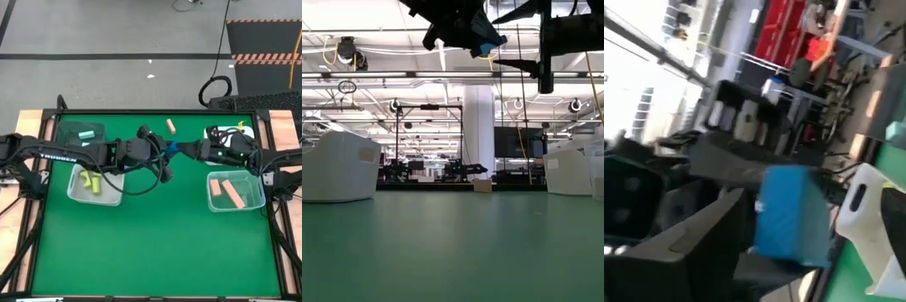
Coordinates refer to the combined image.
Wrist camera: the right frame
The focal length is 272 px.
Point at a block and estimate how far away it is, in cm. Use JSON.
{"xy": [787, 212], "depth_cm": 9.5}
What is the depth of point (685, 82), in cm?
400.1
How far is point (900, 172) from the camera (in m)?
0.510
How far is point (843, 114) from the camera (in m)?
3.635
